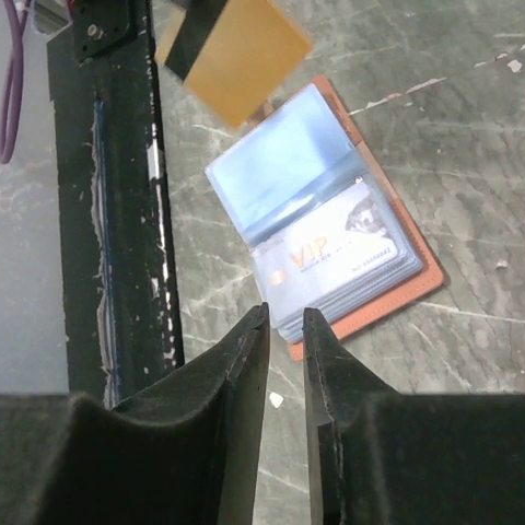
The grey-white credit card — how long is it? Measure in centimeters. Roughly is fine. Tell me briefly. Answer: About 9 cm, I think.
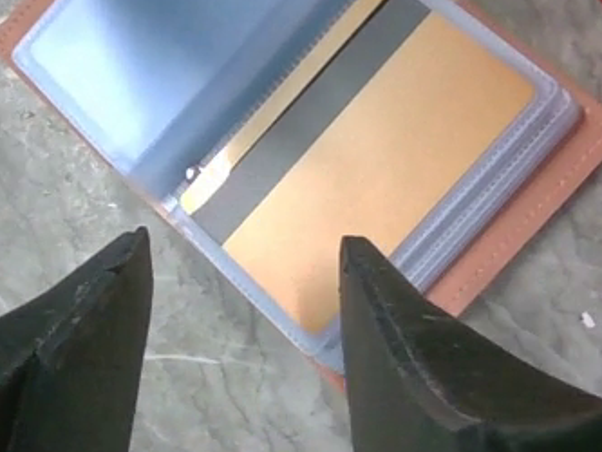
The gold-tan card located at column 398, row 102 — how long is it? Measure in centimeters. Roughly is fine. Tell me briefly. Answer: About 9 cm, I think.
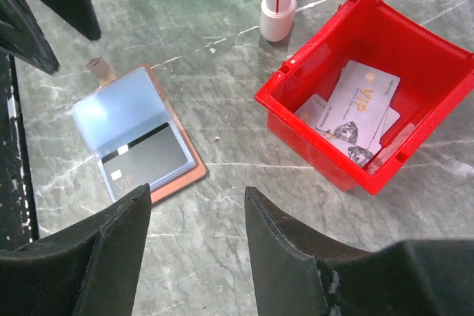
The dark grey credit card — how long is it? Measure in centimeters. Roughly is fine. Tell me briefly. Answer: About 8 cm, I think.
